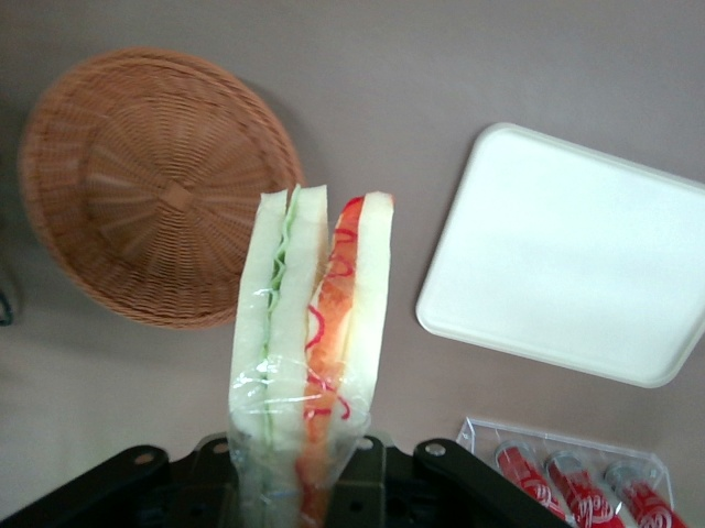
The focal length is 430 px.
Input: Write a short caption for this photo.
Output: A wrapped sandwich at a robot gripper, with a wicker basket, a white tray and red cans around it.
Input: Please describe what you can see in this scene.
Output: A black gripper is at the bottom of the view, with a sandwich in clear plastic wrap in front of it. Behind it on a plain grey surface are a round woven basket and a white rectangular tray. At the lower right, a clear container holds red cans.
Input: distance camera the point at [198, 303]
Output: 0.510 m
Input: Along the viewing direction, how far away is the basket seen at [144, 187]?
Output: 0.487 m
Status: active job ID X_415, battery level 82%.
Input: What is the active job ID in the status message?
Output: The active job ID is X_415.
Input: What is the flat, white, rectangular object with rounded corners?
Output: A white tray
